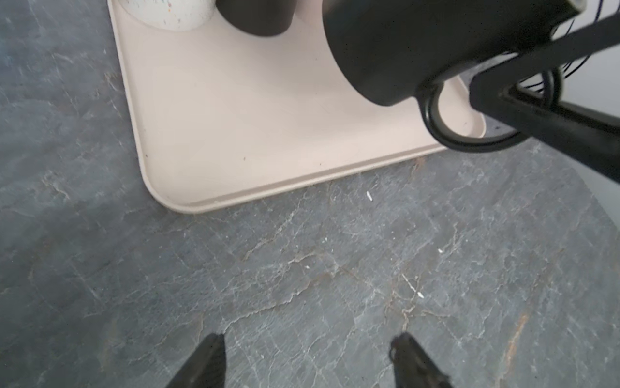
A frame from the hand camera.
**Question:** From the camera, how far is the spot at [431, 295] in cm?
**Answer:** 29.0 cm

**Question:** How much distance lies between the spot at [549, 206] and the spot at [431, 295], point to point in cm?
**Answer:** 22.3 cm

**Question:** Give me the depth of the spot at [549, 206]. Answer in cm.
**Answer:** 39.5 cm

